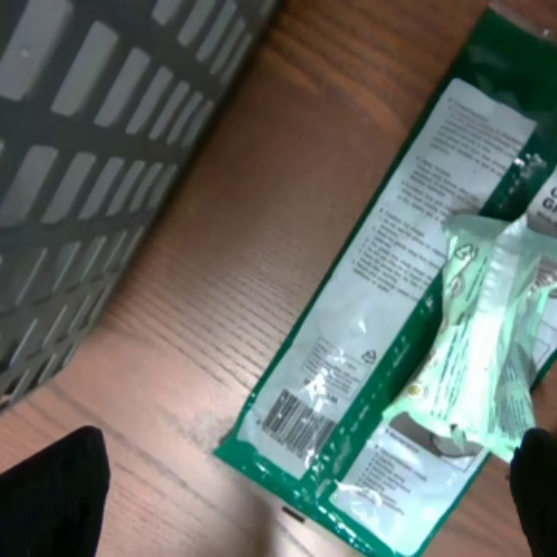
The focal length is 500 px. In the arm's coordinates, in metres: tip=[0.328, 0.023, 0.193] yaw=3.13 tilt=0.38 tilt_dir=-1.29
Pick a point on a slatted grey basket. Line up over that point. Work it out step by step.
Slatted grey basket: pixel (8, 113)
Spot straight below the gripper: (340, 308)
Gap right in the image ≈ -0.070 m
Gap up in the image ≈ 0.069 m
Image right, in the arm's axes = (cos(yaw), sin(yaw)) = (cos(3.13), sin(3.13)) = (-1.000, 0.012)
Image up, in the arm's axes = (-sin(yaw), cos(yaw)) = (-0.012, -1.000)
Move = gap right × image right + gap up × image up = -0.070 × (-1.000, 0.012) + 0.069 × (-0.012, -1.000) = (0.069, -0.070) m
Goal = tip + move = (0.328, 0.023) + (0.069, -0.070) = (0.397, -0.047) m
Length of the move = √(0.069² + (-0.070)²) = 0.098 m
Lined up already (within 0.02 m)? 0.098 ≥ 0.02, so no
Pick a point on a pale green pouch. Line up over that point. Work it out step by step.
Pale green pouch: pixel (464, 396)
Spot straight below the gripper: (340, 308)
Gap right in the image ≈ 0.062 m
Gap up in the image ≈ -0.036 m
Image right, in the arm's axes = (cos(yaw), sin(yaw)) = (cos(3.13), sin(3.13)) = (-1.000, 0.012)
Image up, in the arm's axes = (-sin(yaw), cos(yaw)) = (-0.012, -1.000)
Move = gap right × image right + gap up × image up = 0.062 × (-1.000, 0.012) + (-0.036) × (-0.012, -1.000) = (-0.062, 0.037) m
Goal = tip + move = (0.328, 0.023) + (-0.062, 0.037) = (0.266, 0.060) m
Length of the move = √((-0.062)² + 0.037²) = 0.072 m
Lined up already (within 0.02 m)? 0.072 ≥ 0.02, so no
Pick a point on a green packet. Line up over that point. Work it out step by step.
Green packet: pixel (554, 140)
Spot straight below the gripper: (340, 308)
Gap right in the image ≈ 0.110 m
Gap up in the image ≈ 0.092 m
Image right, in the arm's axes = (cos(yaw), sin(yaw)) = (cos(3.13), sin(3.13)) = (-1.000, 0.012)
Image up, in the arm's axes = (-sin(yaw), cos(yaw)) = (-0.012, -1.000)
Move = gap right × image right + gap up × image up = 0.110 × (-1.000, 0.012) + 0.092 × (-0.012, -1.000) = (-0.111, -0.091) m
Goal = tip + move = (0.328, 0.023) + (-0.111, -0.091) = (0.217, -0.068) m
Length of the move = √((-0.111)² + (-0.091)²) = 0.144 m
Lined up already (within 0.02 m)? 0.144 ≥ 0.02, so no
